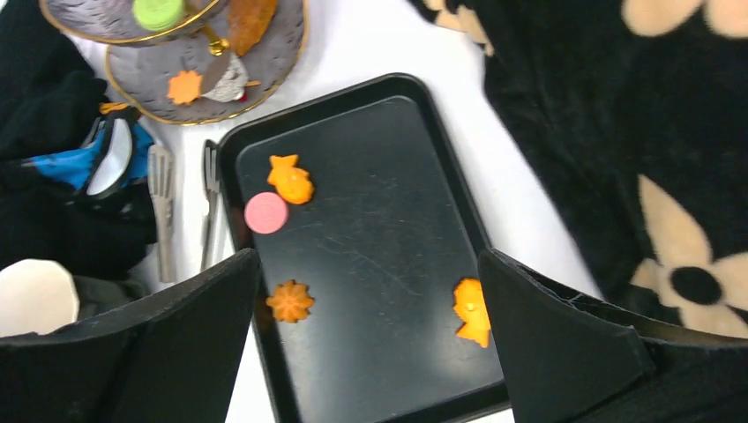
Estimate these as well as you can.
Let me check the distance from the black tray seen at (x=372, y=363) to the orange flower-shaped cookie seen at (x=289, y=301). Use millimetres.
101

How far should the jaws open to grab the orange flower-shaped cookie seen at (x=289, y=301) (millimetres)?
38

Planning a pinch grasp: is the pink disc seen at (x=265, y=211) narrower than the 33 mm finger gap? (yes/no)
No

